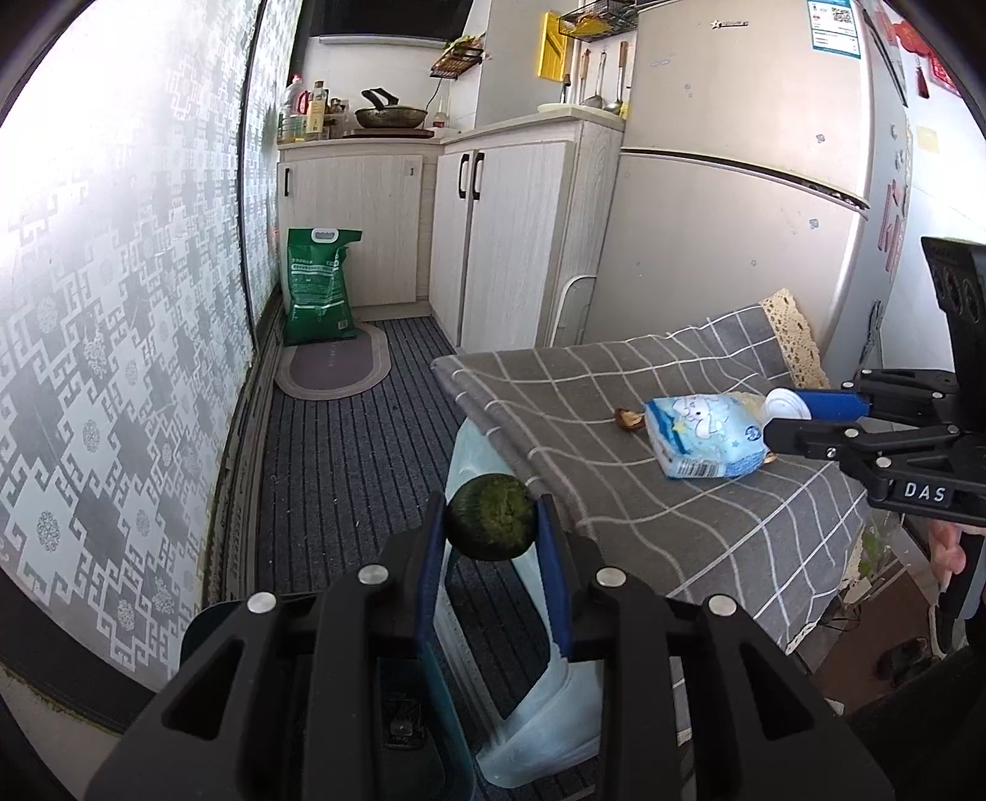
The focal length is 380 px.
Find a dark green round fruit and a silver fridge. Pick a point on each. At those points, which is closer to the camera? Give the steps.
Dark green round fruit: at (491, 518), depth ≈ 10.8 cm
Silver fridge: at (765, 174), depth ≈ 27.3 cm
Comparison: 10.8 < 27.3
Answer: dark green round fruit
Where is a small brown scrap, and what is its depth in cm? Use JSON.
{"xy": [631, 421], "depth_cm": 23.4}
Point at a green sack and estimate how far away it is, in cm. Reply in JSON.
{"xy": [320, 315], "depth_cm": 118.8}
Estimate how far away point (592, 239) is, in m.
0.60
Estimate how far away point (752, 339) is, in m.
0.32
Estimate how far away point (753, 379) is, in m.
0.30
